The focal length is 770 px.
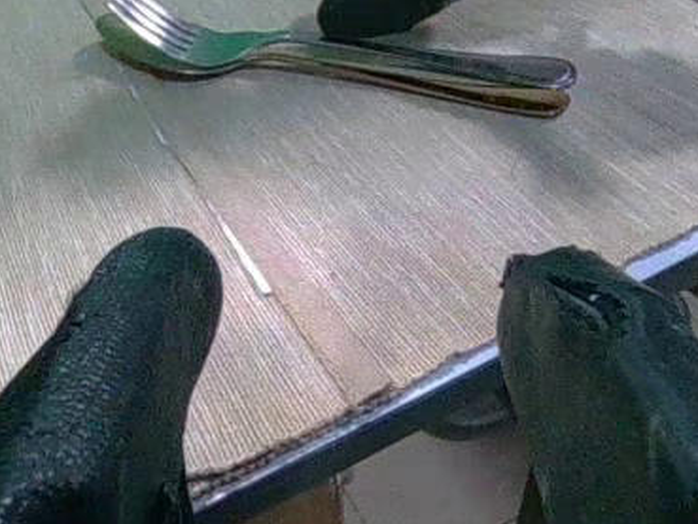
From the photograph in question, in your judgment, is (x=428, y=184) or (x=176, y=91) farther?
(x=176, y=91)

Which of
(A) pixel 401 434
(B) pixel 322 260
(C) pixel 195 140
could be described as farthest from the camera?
(C) pixel 195 140

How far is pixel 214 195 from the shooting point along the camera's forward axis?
10.05 inches

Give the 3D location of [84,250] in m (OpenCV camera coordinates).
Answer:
(-0.084, -0.004, 0.240)

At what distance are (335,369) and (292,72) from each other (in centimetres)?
14.1

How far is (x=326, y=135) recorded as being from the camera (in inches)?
10.84

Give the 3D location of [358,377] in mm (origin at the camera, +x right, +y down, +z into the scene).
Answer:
(2, 30, 207)

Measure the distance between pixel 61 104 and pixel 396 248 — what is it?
152mm

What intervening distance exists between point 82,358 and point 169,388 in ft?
0.04

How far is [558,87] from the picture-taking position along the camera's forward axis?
0.28 meters

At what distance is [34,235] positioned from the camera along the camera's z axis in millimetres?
246

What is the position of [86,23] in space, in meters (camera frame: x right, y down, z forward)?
(-0.121, -0.109, 0.340)

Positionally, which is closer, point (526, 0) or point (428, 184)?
point (428, 184)

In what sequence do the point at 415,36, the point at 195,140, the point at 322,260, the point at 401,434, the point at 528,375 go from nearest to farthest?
the point at 528,375
the point at 401,434
the point at 322,260
the point at 195,140
the point at 415,36

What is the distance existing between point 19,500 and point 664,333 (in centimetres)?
5.9

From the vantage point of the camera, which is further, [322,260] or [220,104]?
[220,104]

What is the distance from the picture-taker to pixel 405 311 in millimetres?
221

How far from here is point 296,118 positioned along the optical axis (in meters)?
0.28

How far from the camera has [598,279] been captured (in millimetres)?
86

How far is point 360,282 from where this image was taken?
0.751 feet

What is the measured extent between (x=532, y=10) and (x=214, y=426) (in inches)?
8.85

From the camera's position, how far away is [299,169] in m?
0.26

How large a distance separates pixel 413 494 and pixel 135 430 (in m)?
0.83
